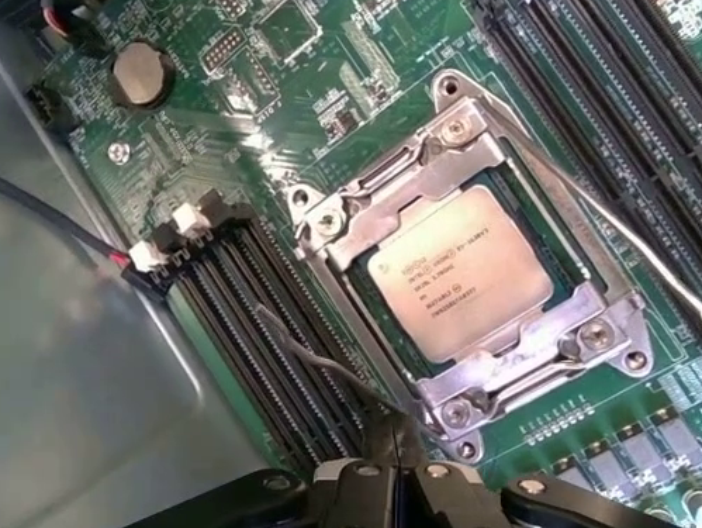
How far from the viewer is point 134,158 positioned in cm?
19.4

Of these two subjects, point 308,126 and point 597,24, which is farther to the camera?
point 308,126

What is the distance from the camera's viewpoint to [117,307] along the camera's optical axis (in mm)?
177

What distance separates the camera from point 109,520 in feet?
0.431

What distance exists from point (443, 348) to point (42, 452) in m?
0.107

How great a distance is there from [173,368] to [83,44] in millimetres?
110

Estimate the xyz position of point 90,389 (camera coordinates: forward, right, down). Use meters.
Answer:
(0.149, -0.071, 0.034)

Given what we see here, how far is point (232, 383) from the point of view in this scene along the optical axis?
19.1 centimetres

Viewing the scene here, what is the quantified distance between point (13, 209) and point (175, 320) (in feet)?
0.200

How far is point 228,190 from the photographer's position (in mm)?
185

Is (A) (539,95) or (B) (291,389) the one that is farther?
(B) (291,389)

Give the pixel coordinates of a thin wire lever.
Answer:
(321, 362)

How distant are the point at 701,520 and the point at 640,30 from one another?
135 mm

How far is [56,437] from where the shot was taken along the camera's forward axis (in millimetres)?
133

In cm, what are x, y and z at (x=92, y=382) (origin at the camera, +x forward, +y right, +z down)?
(15.2, -7.2, 3.3)

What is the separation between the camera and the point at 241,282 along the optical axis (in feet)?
0.607

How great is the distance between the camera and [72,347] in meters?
0.153

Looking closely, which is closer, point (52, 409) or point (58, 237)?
point (52, 409)
